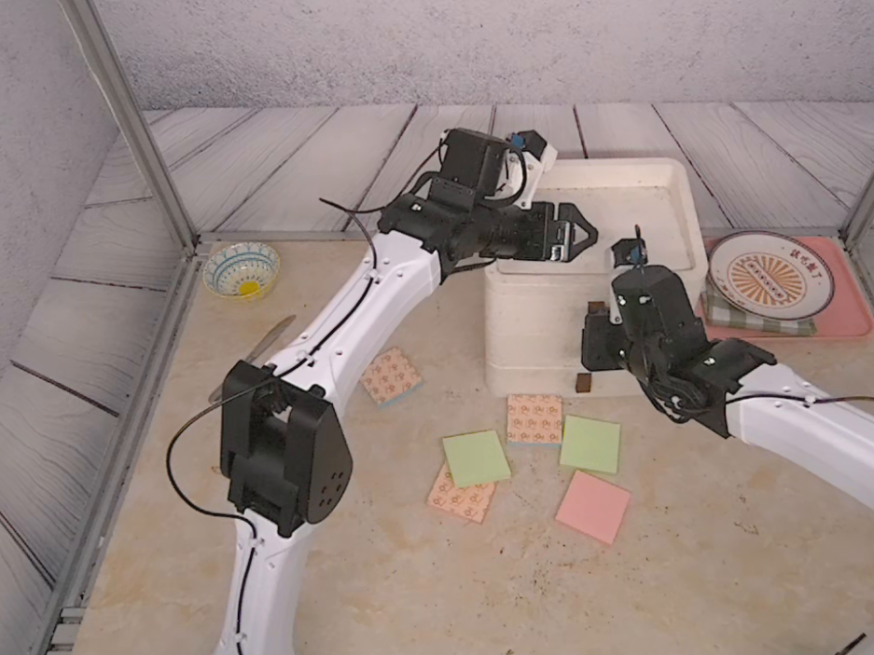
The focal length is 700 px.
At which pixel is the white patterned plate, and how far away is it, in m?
(780, 276), 1.161 m
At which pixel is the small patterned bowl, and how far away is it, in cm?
(242, 271), 117.4 cm
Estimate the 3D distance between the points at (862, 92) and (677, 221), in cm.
41.4
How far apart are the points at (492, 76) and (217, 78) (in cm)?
40.8
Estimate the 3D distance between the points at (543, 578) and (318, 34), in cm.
78.9
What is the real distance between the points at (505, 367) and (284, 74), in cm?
54.2
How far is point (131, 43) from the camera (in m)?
1.001
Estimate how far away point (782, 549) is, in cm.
88.0
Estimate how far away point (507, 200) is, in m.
0.760
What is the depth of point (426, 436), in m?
0.984
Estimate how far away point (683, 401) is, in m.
0.624
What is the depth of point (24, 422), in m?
0.839
